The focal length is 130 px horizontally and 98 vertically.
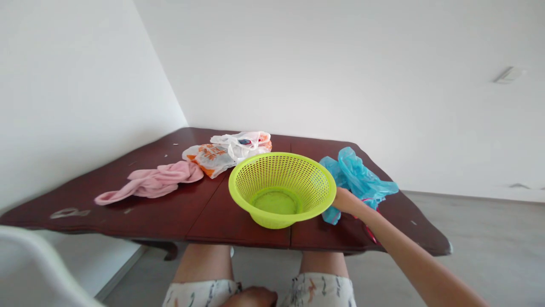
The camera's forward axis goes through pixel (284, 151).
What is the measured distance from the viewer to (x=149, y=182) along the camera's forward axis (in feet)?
1.422

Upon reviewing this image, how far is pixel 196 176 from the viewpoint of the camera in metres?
0.533

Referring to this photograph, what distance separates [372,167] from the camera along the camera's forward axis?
751 mm

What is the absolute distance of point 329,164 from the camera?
692mm

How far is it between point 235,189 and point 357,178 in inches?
20.78

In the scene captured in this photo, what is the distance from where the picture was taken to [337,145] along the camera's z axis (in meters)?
1.081

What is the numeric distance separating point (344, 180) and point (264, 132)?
48.6 cm

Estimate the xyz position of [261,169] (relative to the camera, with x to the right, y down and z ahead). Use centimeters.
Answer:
(-7.3, 7.8, 42.9)

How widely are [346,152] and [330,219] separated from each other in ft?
1.385

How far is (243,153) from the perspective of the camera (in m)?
0.580

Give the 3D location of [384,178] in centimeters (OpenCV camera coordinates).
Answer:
(55.1, 19.9, 72.0)

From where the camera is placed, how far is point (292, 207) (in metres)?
0.478

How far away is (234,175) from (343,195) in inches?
13.55

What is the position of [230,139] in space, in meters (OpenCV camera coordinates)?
(-0.235, -0.068, 0.582)

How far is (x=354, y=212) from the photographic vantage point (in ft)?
1.251

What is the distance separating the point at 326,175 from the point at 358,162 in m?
0.412

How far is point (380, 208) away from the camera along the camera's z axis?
0.525 m
